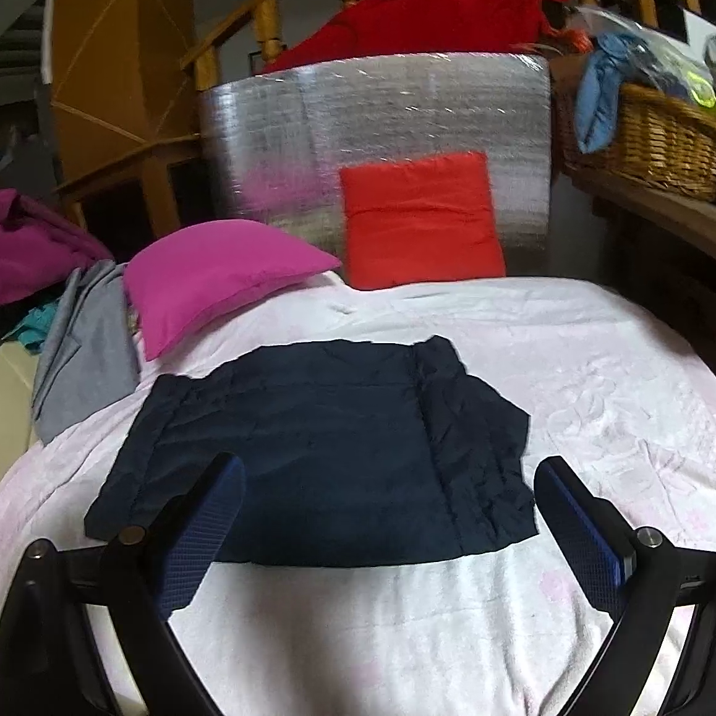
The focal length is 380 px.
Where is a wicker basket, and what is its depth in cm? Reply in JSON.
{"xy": [664, 141], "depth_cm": 51.6}
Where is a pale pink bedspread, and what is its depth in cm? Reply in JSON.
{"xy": [596, 383], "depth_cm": 50.0}
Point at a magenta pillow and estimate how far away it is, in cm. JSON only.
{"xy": [214, 277], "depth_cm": 60.9}
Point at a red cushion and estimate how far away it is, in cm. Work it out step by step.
Pixel: (420, 221)
Endpoints: (345, 228), (494, 213)
Size in the image = sqrt((494 - 345)^2 + (228 - 213)^2) = 150 px
Physical size ≈ 39.1 cm
Depth = focal length * physical size / size in the image = 380 * 39.1 / 150 = 99.1 cm
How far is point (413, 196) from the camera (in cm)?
93.1
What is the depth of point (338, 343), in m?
0.529
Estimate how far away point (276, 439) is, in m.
0.394
